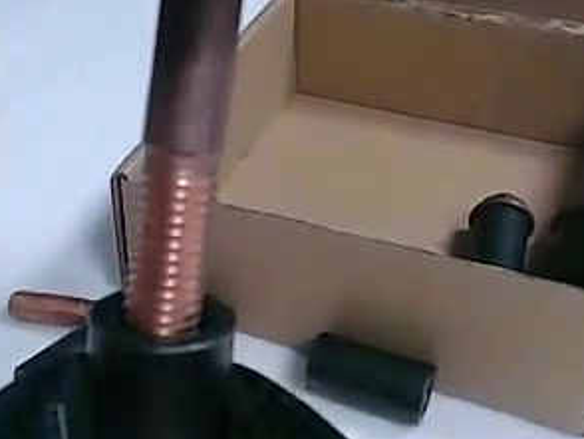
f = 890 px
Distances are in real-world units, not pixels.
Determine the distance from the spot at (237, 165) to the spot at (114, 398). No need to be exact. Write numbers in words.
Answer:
twenty-five centimetres
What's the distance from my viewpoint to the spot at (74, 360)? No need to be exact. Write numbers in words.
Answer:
thirteen centimetres
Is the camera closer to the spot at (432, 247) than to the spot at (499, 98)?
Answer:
yes
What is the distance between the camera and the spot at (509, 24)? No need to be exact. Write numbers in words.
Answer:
thirty-six centimetres
